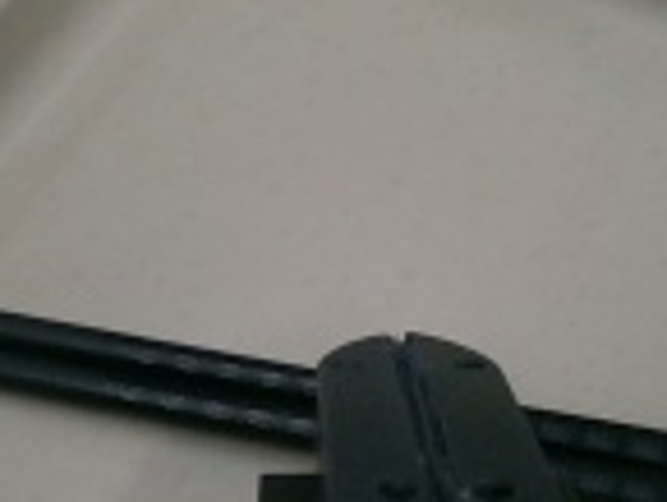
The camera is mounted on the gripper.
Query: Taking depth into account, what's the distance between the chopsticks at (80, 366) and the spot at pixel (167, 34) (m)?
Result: 0.054 m
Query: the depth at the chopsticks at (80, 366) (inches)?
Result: 4.6 in
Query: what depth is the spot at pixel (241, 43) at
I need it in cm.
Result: 14.6 cm
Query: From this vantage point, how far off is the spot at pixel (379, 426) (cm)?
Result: 8.0 cm
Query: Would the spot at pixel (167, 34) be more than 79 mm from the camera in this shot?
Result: yes
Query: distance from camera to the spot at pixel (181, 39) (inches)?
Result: 5.8 in
